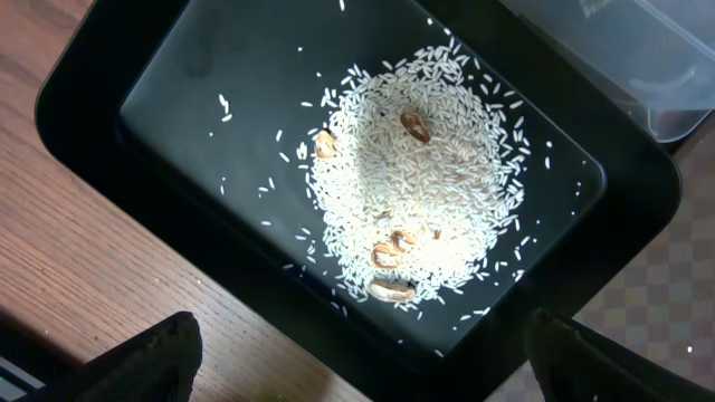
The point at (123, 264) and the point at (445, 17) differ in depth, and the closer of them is the point at (445, 17).
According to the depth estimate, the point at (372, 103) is 20.3 cm from the camera.
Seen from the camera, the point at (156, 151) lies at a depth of 21.6 cm.
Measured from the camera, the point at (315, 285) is 22.5 cm away.
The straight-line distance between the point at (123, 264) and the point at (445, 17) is 24.4 cm.
